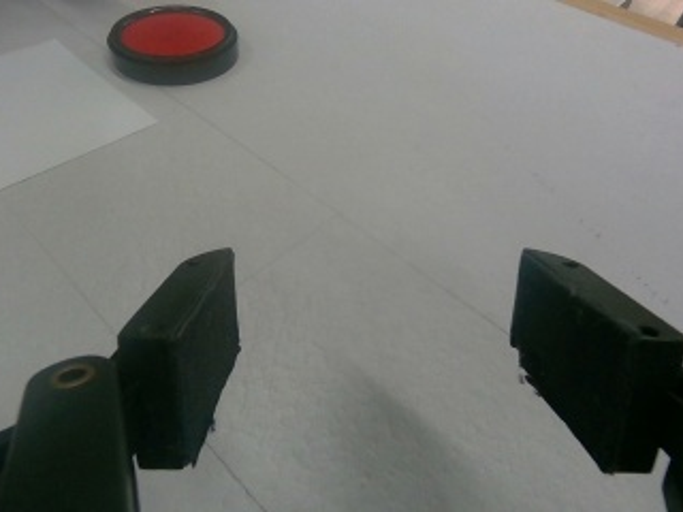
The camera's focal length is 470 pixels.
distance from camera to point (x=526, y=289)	95 mm
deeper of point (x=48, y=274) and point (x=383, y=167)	point (x=383, y=167)
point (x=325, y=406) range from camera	135 mm
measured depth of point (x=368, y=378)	142 mm
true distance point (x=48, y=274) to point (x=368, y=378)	115 mm
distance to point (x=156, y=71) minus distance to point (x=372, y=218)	46 mm
